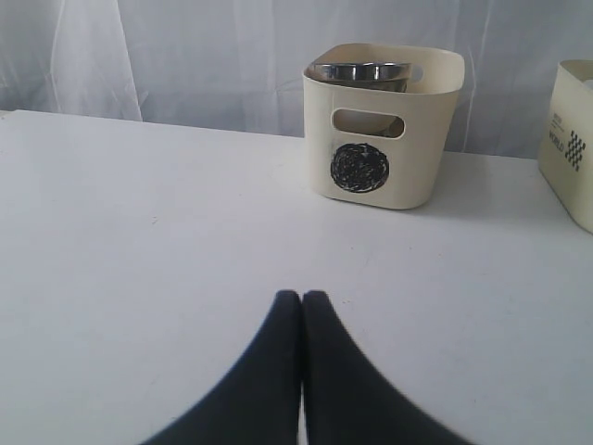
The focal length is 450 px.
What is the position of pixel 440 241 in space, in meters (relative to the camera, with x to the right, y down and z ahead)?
(0.170, 0.046, 0.532)

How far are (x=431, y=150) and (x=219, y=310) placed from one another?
327 mm

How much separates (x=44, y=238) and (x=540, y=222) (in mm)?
589

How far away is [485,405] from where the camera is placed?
1.097 feet

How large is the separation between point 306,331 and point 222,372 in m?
0.246

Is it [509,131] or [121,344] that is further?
[509,131]

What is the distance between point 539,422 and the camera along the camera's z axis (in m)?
0.324

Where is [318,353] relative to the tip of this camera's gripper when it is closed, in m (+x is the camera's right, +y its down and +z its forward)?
(0.003, -0.003, -0.033)

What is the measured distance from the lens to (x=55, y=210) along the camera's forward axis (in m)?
0.567

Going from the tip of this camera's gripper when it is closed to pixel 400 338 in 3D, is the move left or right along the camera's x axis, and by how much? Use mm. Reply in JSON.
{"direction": "right", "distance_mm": 89}

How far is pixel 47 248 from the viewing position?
1.614 feet

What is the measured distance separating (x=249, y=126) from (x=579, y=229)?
0.574m

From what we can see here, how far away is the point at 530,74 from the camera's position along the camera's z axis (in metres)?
0.752

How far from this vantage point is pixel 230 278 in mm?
456

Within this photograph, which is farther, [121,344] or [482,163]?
[482,163]

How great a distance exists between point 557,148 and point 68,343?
0.646m

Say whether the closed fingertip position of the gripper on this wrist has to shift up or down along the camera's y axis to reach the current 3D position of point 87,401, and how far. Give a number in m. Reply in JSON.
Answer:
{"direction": "down", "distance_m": 0.108}

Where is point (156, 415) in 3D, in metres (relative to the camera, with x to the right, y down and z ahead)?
(-0.094, 0.145, 0.313)

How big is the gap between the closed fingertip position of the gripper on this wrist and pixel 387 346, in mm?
287

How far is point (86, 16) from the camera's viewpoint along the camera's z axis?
0.862 m

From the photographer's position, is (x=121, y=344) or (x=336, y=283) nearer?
(x=121, y=344)

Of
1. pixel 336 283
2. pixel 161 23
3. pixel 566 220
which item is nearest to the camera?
pixel 336 283

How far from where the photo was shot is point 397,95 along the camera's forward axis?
0.524 metres

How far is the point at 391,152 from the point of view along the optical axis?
0.556 meters

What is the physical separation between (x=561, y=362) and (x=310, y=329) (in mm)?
368

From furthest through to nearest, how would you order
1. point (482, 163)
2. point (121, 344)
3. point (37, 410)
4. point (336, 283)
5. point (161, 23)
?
point (161, 23) → point (482, 163) → point (336, 283) → point (121, 344) → point (37, 410)

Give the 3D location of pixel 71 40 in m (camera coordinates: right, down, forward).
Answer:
(-0.433, -0.314, 0.896)
